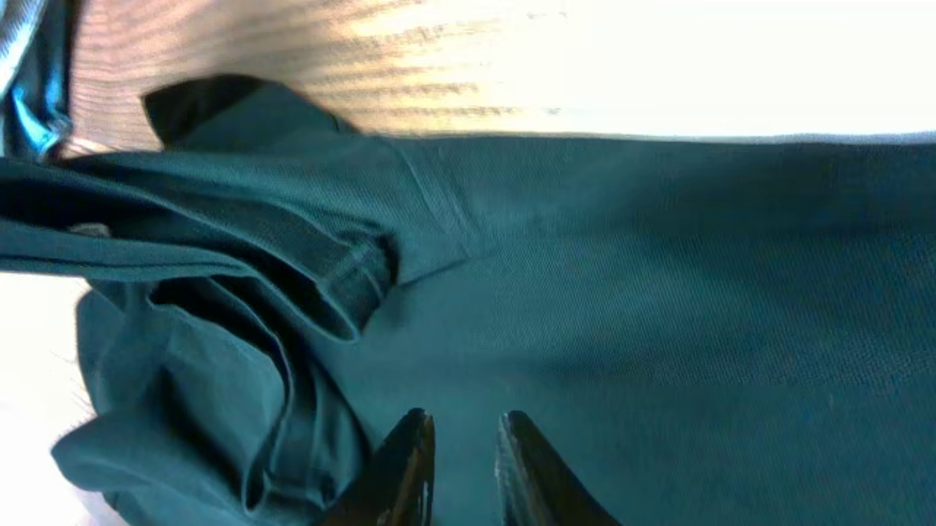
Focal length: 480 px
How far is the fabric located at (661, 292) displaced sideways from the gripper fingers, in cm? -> From here, 5.7 cm right.
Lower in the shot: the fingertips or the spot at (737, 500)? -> The spot at (737, 500) is lower in the shot.
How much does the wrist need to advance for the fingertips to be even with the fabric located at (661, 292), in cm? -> That'd be 5.0 cm.
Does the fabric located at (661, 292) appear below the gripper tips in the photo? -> No.
